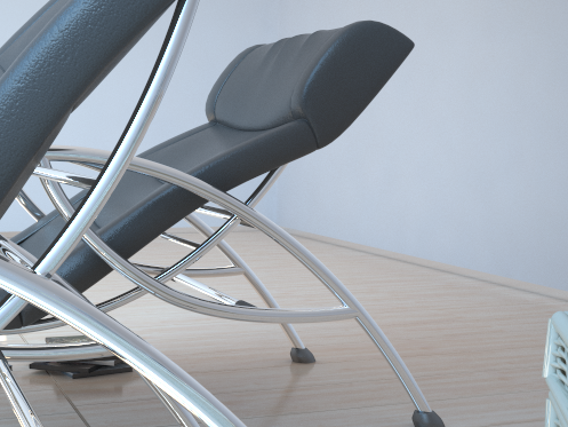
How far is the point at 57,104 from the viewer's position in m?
1.12

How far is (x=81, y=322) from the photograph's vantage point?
42.9 inches

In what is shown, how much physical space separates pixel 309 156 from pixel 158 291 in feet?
15.8

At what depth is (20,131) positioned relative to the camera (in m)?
1.10

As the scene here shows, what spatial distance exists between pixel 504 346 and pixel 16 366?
1590 mm

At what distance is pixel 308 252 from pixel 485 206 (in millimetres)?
2842

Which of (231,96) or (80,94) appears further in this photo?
(231,96)

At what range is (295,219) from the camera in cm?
713

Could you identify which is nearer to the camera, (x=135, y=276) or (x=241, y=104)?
(x=135, y=276)

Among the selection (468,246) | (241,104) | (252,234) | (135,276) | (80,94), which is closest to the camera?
(80,94)

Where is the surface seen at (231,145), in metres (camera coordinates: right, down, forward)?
(-0.13, -0.16, 2.48)

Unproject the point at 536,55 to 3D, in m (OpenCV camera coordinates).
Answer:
(1.11, -0.69, 4.56)

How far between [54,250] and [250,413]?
146cm

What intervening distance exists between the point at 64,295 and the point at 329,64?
1.31 m

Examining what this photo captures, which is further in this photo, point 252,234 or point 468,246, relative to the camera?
point 252,234

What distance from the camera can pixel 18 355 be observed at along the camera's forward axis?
71.6 inches

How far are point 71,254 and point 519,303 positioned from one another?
8.54 feet

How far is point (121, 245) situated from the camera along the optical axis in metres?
2.15

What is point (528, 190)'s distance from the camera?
4.62 m

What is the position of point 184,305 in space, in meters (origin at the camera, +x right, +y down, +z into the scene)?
(-0.21, 0.20, 2.16)

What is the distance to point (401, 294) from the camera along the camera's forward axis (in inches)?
177

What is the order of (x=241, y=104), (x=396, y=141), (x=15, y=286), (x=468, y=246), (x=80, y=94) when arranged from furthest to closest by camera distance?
1. (x=396, y=141)
2. (x=468, y=246)
3. (x=241, y=104)
4. (x=80, y=94)
5. (x=15, y=286)

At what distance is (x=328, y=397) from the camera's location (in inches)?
106
